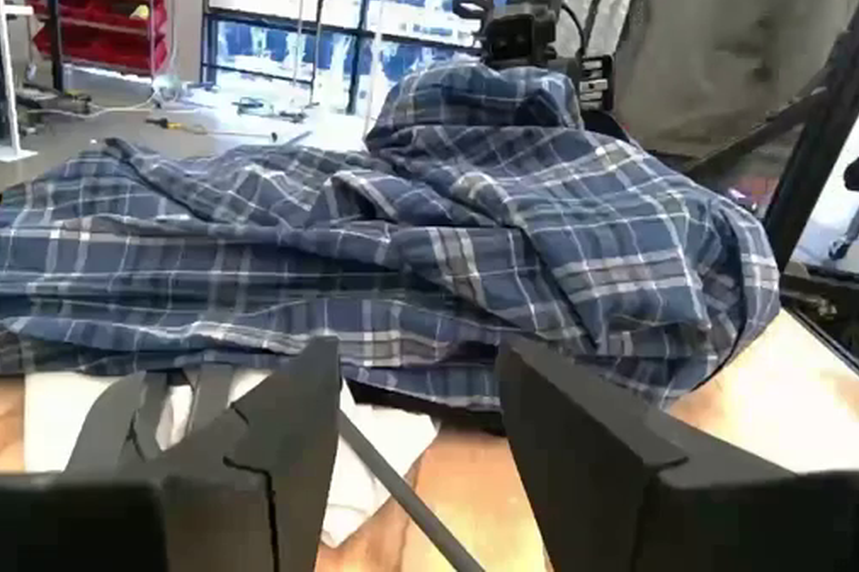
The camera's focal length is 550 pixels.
**Please estimate how far the plaid shirt located at <388, 251> lies ahead of the gripper tips along its pointing axis. Report lengths in cm. Return JSON.**
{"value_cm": 27.1}

**To get my fingers lined up with the plaid shirt located at <388, 251>, which way and how far do I move sideways in cm? Return JSON. Positive means right.**
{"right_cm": -0.2}

